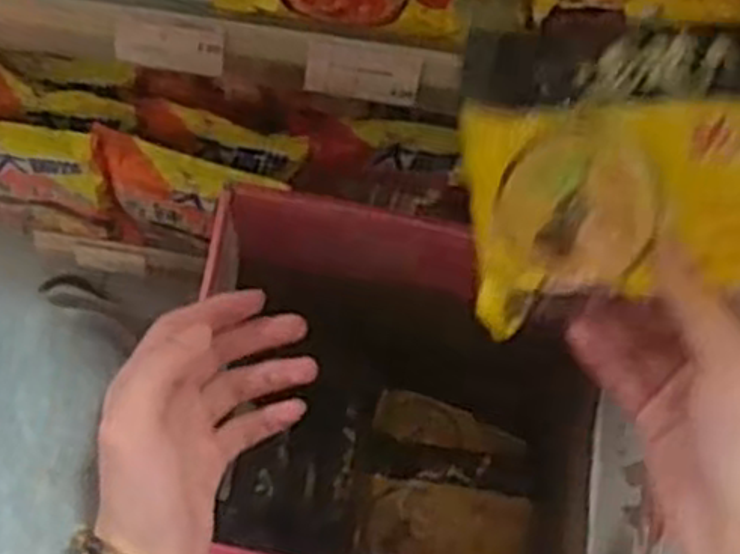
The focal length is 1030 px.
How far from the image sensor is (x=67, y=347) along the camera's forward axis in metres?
0.507

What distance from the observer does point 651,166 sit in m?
0.461

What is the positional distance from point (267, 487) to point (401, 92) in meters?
0.355

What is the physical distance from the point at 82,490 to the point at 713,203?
1.036 ft

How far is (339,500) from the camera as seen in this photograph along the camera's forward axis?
820 millimetres

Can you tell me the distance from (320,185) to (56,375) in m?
0.431

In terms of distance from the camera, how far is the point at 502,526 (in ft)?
2.940

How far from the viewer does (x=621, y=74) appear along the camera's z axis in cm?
44.4

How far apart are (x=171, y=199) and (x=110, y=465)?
43.0 cm

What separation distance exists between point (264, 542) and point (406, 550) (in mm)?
135

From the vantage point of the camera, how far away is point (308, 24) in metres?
0.601

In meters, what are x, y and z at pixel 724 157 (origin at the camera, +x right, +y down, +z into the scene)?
(0.150, -0.052, 0.460)

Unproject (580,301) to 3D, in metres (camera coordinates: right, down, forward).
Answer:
(0.092, 0.011, 0.475)

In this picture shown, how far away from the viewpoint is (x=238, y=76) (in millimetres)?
802

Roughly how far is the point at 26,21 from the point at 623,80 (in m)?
0.459

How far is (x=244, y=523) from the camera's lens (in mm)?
818

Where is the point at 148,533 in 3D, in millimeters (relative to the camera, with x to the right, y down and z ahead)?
(-96, 110, 435)

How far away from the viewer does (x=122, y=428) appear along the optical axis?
0.432 meters
